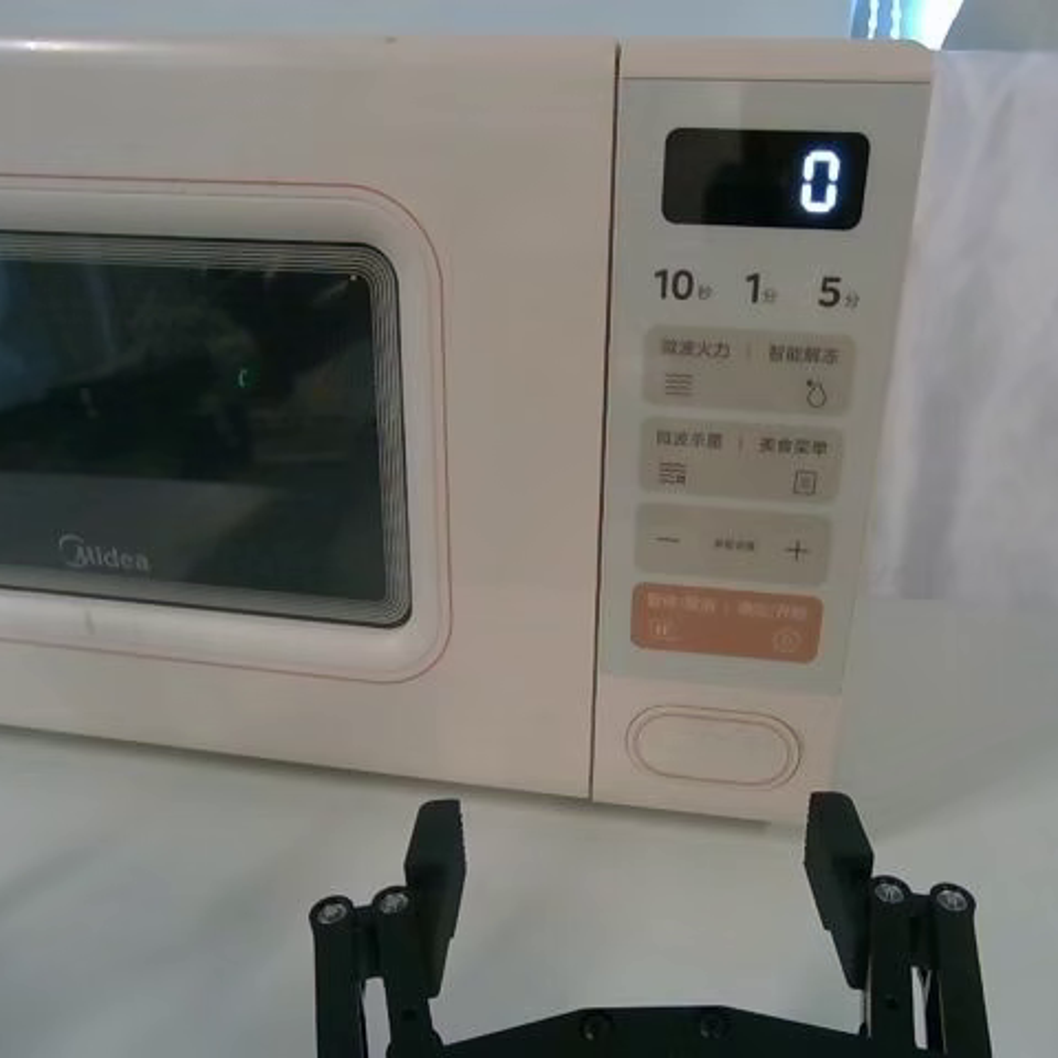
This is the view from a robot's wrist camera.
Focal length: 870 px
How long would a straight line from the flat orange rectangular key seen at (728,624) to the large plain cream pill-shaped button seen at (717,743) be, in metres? That's roughly 0.044 metres.
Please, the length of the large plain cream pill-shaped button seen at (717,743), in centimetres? Roughly 5.7 centimetres.
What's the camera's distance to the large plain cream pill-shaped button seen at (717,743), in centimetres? 28.9 centimetres, roughly.
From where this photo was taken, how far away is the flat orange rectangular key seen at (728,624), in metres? Roughly 0.273 metres from the viewpoint.
